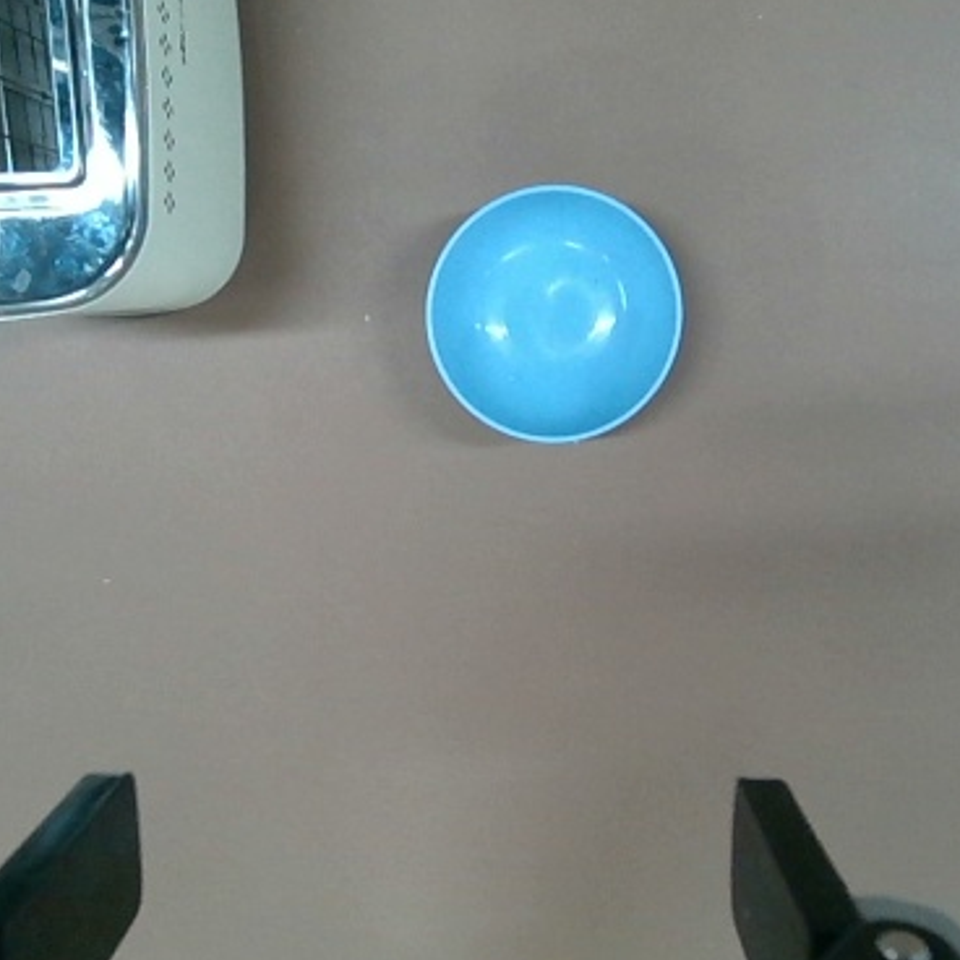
the blue bowl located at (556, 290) approach depth from the fingertips: 413 millimetres
shift to point the jaws at the blue bowl: right by 42 millimetres; up by 119 millimetres
